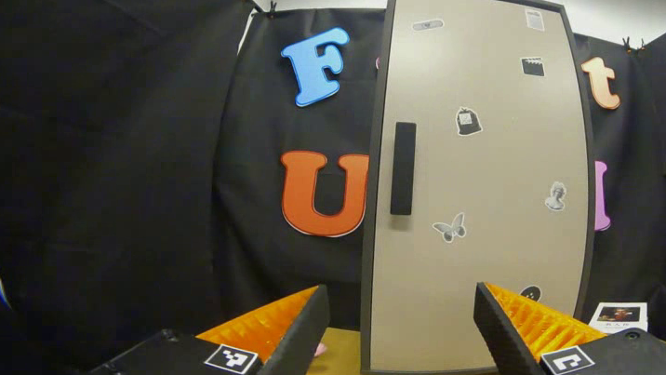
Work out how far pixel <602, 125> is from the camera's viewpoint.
It's 72 centimeters away.
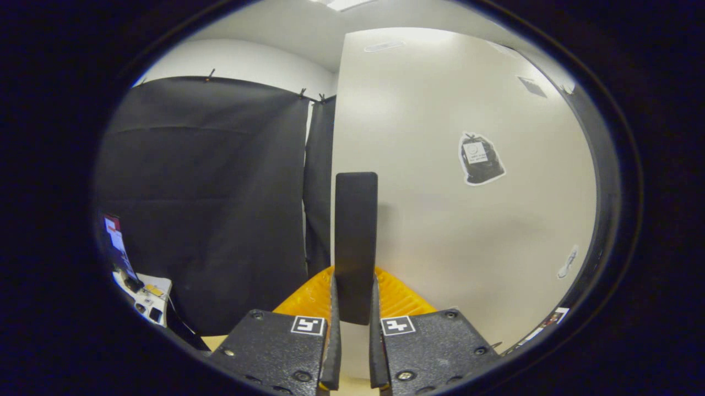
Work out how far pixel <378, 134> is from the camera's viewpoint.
It's 17 centimeters away.
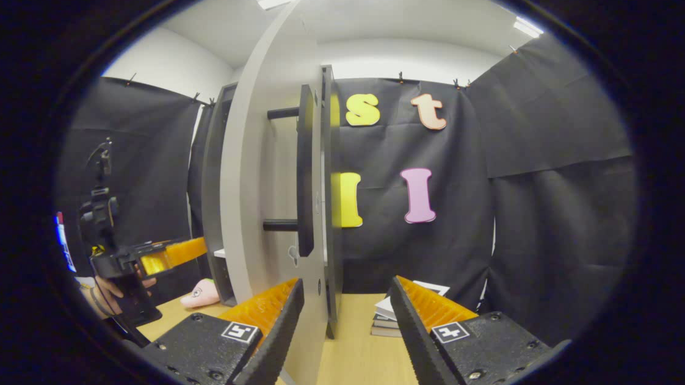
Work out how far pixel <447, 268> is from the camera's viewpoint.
It's 85 centimeters away.
